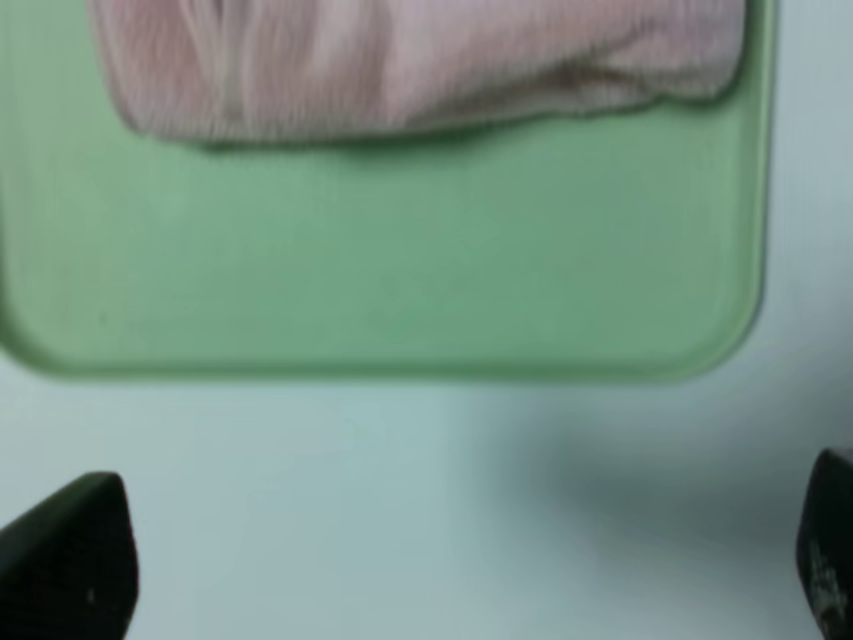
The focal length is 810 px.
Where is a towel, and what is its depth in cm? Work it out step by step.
Location: (415, 68)
Endpoints: (104, 71), (735, 71)
Apparent span = 735 - 104 = 631 px
True span: about 20.0 cm
Distance = focal length * true span / apparent span = 810 * 20.0 / 631 = 25.7 cm
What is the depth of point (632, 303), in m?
0.274
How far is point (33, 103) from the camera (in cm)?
28.8
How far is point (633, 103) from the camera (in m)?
0.261
